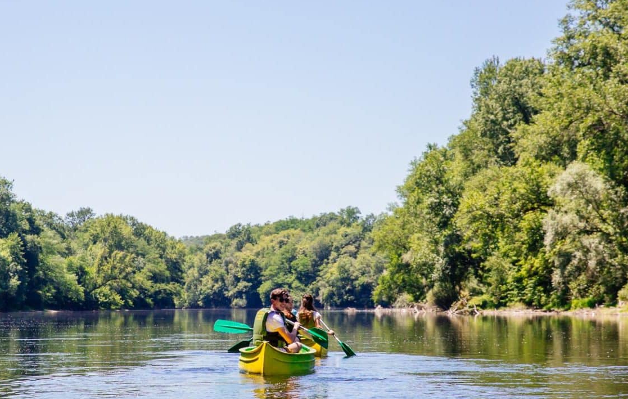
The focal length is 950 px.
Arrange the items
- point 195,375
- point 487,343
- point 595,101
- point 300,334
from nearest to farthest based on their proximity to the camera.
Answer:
1. point 195,375
2. point 300,334
3. point 487,343
4. point 595,101

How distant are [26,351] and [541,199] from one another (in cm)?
4907

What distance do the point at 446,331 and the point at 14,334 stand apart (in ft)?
74.8

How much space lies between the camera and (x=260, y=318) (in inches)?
973

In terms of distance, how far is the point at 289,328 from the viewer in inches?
1088

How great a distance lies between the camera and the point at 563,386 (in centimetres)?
2098

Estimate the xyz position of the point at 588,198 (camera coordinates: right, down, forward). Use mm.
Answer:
(18307, -33, 64144)

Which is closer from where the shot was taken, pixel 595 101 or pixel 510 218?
pixel 595 101

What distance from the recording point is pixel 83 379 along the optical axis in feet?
77.1

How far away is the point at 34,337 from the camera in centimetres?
4669

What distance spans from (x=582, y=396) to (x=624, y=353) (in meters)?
11.6

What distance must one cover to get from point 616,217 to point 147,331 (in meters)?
31.4

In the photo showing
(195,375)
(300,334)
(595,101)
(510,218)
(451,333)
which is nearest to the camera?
(195,375)

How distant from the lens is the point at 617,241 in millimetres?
63994

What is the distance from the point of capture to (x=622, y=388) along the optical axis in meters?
20.5

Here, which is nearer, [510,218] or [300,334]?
[300,334]

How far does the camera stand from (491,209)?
253 feet

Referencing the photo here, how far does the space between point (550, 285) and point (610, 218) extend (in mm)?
16033

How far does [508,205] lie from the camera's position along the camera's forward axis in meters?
75.0

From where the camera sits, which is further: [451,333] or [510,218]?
[510,218]

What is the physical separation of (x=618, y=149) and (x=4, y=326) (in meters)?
42.3

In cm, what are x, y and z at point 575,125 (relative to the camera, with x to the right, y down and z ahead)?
(1742, -494, 6391)

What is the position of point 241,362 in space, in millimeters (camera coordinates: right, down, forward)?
(-1931, 4327, 25117)
